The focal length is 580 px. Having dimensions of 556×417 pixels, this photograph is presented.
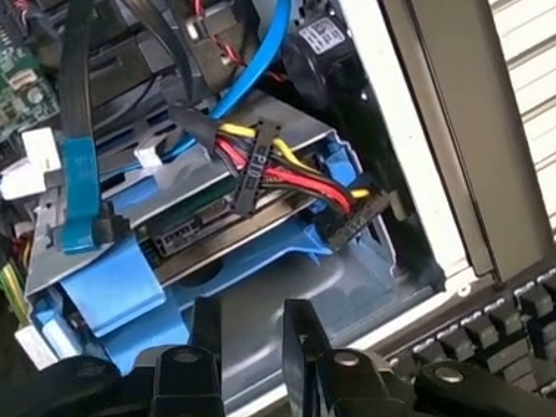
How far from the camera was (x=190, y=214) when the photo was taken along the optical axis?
7.63 inches

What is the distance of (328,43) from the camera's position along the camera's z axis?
0.643ft

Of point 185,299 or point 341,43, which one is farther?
point 185,299

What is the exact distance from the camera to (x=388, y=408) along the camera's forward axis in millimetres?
94

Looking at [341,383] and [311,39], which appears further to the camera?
[311,39]

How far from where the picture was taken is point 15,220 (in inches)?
10.34

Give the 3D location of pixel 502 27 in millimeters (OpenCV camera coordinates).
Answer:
(147, -120, 390)

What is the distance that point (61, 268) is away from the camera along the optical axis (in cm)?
18.1

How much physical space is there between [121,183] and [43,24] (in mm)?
98

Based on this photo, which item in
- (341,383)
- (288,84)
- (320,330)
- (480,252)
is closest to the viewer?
(341,383)

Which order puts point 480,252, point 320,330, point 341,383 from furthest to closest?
point 480,252
point 320,330
point 341,383

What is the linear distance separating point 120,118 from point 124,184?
4.4 centimetres

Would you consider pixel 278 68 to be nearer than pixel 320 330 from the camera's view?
No

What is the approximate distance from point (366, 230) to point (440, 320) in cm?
23.0

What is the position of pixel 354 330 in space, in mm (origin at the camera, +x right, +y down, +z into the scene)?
(26, 43, 213)

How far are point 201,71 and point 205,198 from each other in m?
0.06

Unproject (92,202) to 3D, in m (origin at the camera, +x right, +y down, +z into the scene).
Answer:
(-0.044, -0.001, 0.133)

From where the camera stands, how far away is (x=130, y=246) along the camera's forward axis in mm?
183

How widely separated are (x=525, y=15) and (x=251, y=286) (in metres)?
0.27

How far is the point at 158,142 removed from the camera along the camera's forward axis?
231 millimetres

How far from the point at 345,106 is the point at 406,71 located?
2.8cm

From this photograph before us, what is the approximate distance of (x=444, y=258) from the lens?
0.675 feet

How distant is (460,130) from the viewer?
18.9 cm
